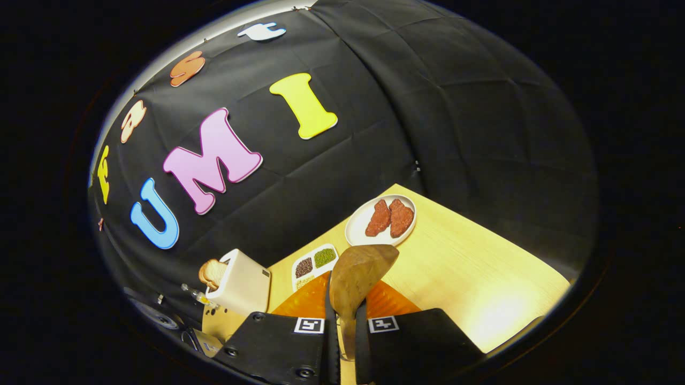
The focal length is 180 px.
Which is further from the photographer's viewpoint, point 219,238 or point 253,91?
point 219,238

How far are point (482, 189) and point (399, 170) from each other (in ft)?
1.377

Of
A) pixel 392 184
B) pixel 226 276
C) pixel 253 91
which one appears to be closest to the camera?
pixel 226 276

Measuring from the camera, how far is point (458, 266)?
24.2 cm

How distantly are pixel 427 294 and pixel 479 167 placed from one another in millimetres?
604

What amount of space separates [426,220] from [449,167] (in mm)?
446

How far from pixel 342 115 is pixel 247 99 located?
1.226 feet

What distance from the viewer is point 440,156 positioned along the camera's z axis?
66.2cm

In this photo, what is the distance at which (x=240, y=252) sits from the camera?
1.466 ft

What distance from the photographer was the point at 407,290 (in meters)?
0.263

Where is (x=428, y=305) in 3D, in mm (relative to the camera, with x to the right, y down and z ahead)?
(151, 213, 213)

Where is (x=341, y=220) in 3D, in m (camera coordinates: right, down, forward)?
(-0.002, 0.113, 0.727)

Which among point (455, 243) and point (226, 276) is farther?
point (226, 276)

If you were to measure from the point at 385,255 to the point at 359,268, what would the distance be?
0.057ft

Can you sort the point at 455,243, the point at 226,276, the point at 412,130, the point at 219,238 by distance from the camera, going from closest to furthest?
1. the point at 455,243
2. the point at 226,276
3. the point at 219,238
4. the point at 412,130

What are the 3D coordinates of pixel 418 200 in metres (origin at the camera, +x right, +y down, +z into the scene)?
(0.218, 0.012, 0.458)

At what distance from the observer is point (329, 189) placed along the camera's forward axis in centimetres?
66.8

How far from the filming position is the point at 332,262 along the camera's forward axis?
0.420 m

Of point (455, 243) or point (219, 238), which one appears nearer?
point (455, 243)

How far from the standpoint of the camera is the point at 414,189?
864mm

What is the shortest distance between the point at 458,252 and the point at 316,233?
21.69 inches

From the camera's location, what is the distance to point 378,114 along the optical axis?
2.157 ft

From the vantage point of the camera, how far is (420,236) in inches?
14.04
